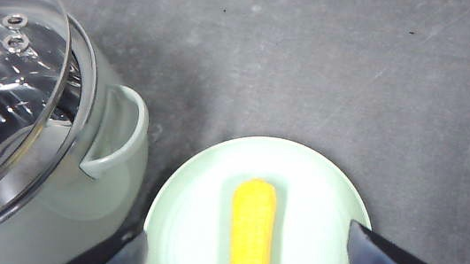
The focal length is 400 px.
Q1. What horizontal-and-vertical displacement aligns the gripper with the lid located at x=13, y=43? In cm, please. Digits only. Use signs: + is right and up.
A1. -22.2, +3.2

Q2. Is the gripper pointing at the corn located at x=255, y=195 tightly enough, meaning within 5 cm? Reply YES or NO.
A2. NO

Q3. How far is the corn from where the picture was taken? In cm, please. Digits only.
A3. 34.9

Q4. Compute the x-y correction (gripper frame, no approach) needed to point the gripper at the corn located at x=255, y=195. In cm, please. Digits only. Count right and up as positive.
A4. +0.7, -8.8

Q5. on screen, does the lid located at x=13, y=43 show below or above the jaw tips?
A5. above

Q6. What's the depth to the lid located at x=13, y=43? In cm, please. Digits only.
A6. 38.1

